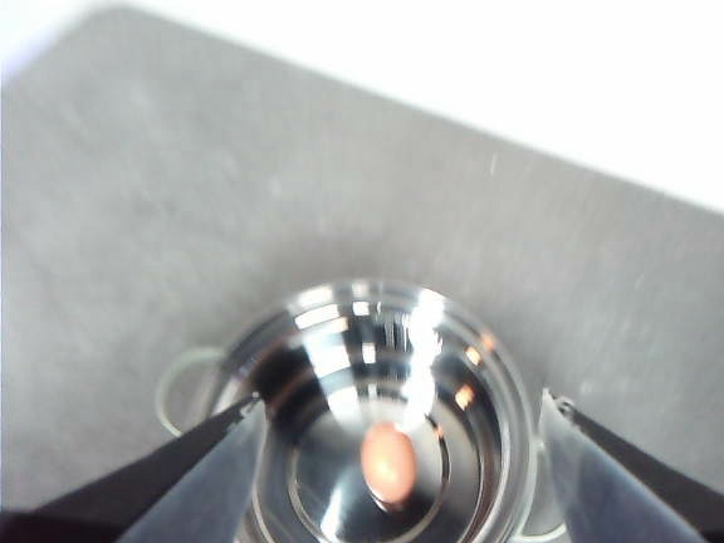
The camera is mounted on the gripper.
Input: Give the depth of the pot @ (377, 292) relative to the camera. (Unit: cm) Just the number.
Output: 43.0
Input: Measure the width of the reddish-brown egg @ (389, 461) from the image. (Unit: cm) Just the number.
Output: 4.4
Input: Can you estimate how long the reddish-brown egg @ (389, 461) is? (Unit: cm) Just the number.
Output: 6.6
